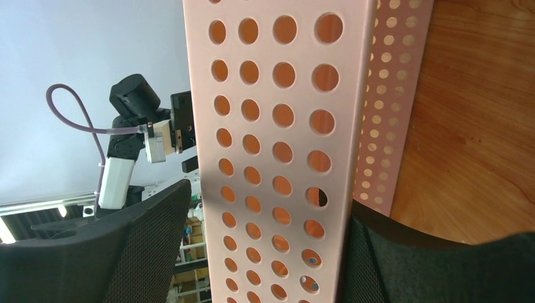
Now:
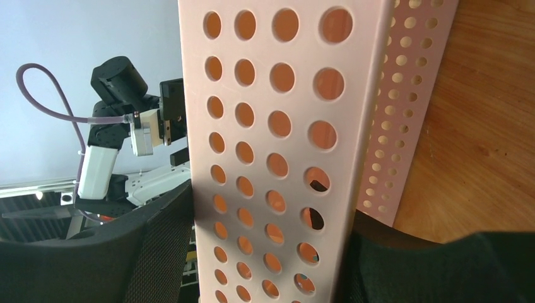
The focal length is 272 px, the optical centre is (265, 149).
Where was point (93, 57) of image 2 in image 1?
[112, 77]
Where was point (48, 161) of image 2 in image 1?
[71, 175]
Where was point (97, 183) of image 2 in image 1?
[116, 193]
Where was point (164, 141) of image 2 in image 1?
[176, 150]
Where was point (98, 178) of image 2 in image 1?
[117, 188]
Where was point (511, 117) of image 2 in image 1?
[482, 106]
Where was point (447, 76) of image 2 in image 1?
[427, 74]
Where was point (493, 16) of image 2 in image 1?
[459, 18]
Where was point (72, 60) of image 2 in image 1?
[94, 81]
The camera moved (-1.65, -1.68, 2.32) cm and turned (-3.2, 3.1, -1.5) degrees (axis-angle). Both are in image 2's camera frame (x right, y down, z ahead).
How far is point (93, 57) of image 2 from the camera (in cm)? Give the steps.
In image 1: (112, 77)
Lens distortion: small
Without the rotation = (112, 77) rotated by (3.2, -3.1, 1.5) degrees = (91, 53)
Disparity in y = 53 - 57 = -4 px, too small to triangulate
Depth by eye: about 74.1 cm
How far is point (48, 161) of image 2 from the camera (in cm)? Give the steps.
In image 1: (71, 175)
Lens distortion: small
Without the rotation = (71, 175) rotated by (3.2, -3.1, 1.5) degrees = (48, 155)
Disparity in y = 155 - 161 = -6 px, too small to triangulate
Depth by eye: about 87.8 cm
